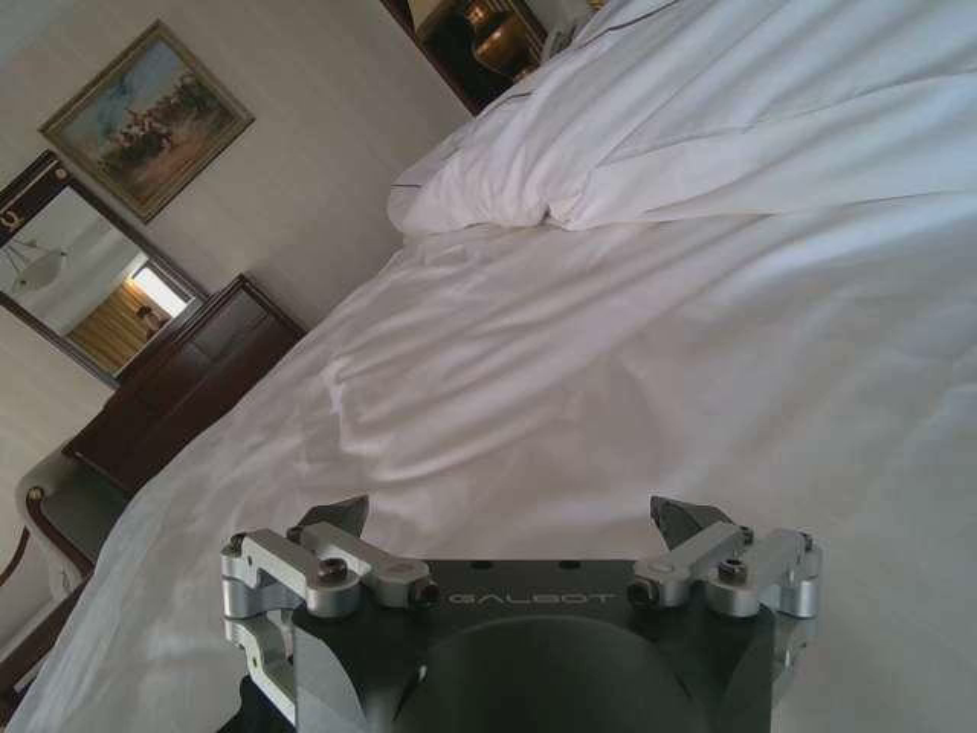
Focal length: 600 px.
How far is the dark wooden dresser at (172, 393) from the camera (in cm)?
284.5
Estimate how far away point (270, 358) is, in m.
2.98
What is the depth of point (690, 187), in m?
0.42
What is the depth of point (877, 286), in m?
0.26
